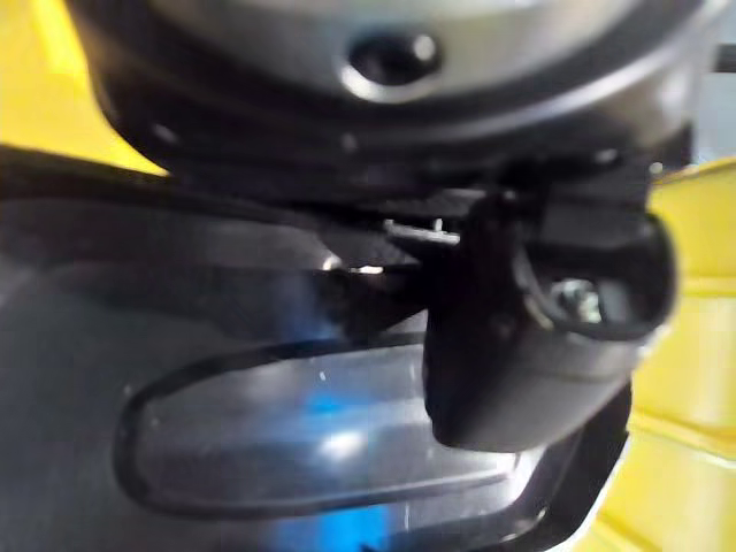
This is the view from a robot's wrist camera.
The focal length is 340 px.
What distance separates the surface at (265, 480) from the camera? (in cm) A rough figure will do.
10cm
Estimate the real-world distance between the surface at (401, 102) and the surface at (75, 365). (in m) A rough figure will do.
0.09m
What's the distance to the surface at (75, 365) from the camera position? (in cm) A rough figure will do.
8cm
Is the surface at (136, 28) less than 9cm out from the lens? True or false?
true
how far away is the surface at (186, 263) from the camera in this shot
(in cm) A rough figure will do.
8cm
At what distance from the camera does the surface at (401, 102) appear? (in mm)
41mm
